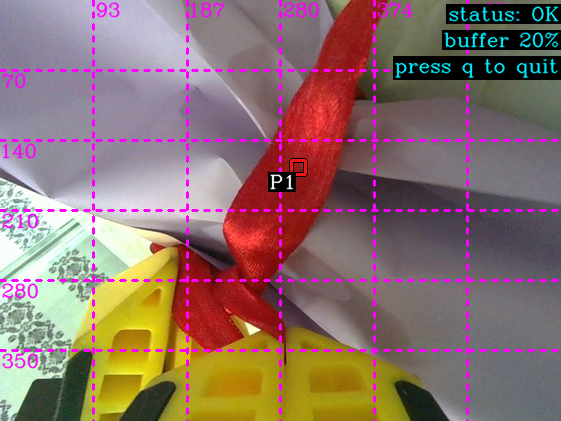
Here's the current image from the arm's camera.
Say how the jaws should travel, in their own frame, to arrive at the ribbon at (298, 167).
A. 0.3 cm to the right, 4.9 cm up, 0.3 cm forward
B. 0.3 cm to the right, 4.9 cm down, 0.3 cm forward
A
